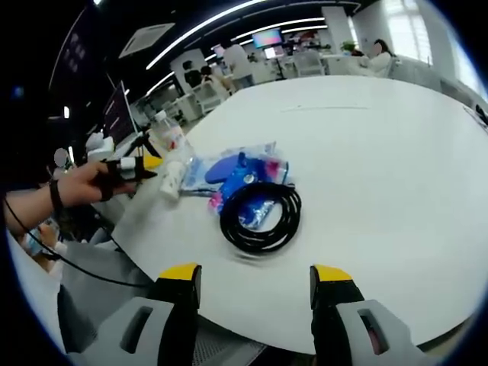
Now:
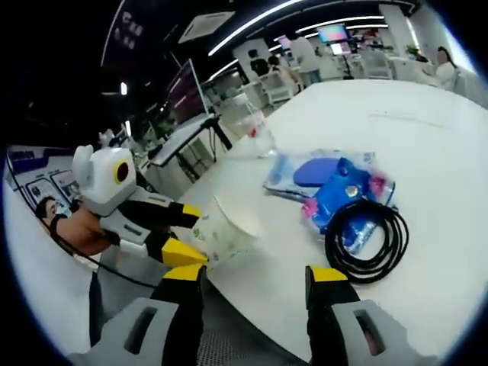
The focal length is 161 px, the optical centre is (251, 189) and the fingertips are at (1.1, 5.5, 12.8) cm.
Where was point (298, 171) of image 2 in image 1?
[209, 171]
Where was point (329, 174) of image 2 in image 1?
[233, 168]
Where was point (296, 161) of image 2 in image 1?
[209, 163]
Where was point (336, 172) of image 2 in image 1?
[238, 166]
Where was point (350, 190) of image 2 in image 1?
[248, 178]
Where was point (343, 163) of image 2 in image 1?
[243, 157]
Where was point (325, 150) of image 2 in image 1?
[233, 149]
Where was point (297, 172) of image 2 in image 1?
[208, 172]
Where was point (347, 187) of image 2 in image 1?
[245, 176]
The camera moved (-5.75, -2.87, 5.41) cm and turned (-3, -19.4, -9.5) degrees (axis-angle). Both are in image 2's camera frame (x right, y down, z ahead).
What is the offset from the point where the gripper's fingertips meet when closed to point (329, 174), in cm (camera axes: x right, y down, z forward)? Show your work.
In image 1: (233, 168)
Lens distortion: too large to triangulate
Depth ≈ 26.0 cm
Right of the camera ≈ 13.7 cm
Down from the camera ≈ -2.8 cm
From the fingertips = (right, down, depth) − fingertips = (13.7, -2.8, 26.0) − (1.1, 5.5, 12.8) = (12.6, -8.3, 13.2) cm
Between the fingers? no
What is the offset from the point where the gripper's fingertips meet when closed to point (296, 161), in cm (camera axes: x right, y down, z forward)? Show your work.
In image 1: (209, 163)
Lens distortion: too large to triangulate
Depth ≈ 33.2 cm
Right of the camera ≈ 9.7 cm
Down from the camera ≈ -6.1 cm
From the fingertips = (right, down, depth) − fingertips = (9.7, -6.1, 33.2) − (1.1, 5.5, 12.8) = (8.6, -11.6, 20.4) cm
Between the fingers? no
